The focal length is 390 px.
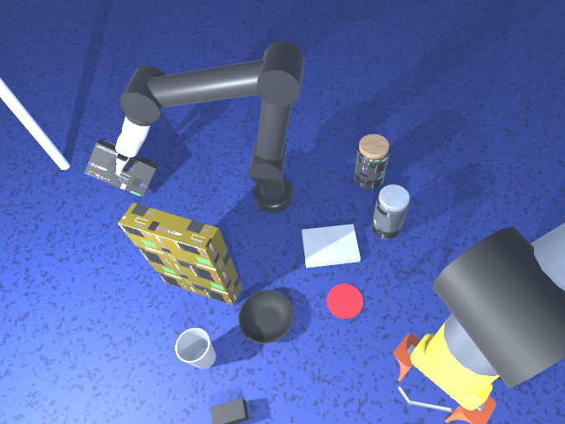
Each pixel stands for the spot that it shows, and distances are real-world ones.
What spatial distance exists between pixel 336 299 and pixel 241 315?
0.225 meters

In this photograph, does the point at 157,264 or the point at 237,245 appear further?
the point at 237,245

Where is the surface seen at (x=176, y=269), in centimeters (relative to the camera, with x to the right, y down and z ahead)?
(-23.0, 12.6, 86.6)

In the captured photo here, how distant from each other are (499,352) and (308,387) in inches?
24.02

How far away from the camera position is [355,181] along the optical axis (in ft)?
3.642

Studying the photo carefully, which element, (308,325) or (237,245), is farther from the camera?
(237,245)

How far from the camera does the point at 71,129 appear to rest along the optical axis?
4.379 feet

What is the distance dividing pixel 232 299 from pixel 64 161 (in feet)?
2.317

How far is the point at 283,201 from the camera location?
105.7 cm

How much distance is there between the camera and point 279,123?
830mm

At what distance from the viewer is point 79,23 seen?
1711 millimetres

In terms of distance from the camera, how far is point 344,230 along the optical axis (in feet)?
3.294

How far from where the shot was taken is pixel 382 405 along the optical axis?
78.5cm

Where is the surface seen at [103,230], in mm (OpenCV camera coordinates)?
(-481, 51, 1092)

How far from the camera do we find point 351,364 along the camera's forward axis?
2.742 ft

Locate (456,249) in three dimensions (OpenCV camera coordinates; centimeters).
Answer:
(45.1, 9.7, 96.9)

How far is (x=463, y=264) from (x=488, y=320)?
4.6cm

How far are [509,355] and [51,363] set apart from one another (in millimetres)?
949

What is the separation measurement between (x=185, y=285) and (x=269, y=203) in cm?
30.2

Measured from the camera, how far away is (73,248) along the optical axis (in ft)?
3.503
